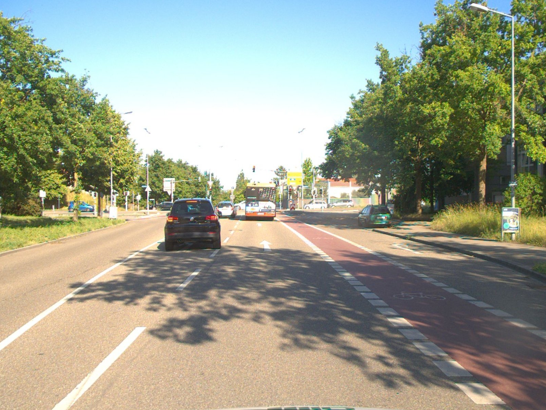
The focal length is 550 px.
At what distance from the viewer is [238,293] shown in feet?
31.5

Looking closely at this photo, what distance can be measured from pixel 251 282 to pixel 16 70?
18.7 metres

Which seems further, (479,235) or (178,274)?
(479,235)

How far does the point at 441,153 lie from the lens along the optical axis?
123ft

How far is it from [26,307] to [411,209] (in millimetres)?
45164

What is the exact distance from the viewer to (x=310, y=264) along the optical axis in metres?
14.1

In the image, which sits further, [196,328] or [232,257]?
[232,257]

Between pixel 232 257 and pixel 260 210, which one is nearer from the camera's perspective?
pixel 232 257

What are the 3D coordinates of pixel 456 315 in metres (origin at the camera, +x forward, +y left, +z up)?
(7.89, -2.63, -1.51)

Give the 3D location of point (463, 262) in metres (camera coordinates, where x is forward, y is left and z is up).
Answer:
(14.98, -5.22, -1.50)

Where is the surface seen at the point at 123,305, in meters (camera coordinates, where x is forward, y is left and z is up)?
(8.59, 2.33, -1.49)

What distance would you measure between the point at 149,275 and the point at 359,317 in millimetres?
5935

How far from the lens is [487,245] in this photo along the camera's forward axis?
18936 mm

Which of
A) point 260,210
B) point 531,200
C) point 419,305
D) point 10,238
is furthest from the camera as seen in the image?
point 260,210

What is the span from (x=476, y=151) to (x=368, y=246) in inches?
543

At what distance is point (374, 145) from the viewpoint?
39694 mm

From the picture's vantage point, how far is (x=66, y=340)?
6.46m

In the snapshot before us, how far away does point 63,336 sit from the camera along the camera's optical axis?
21.9ft

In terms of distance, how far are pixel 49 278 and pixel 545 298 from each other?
9.95 meters

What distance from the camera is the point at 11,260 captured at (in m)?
16.7

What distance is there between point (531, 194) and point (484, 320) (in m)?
25.9

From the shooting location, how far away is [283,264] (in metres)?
14.0

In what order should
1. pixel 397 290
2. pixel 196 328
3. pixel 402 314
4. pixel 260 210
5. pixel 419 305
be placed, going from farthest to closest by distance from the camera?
pixel 260 210
pixel 397 290
pixel 419 305
pixel 402 314
pixel 196 328
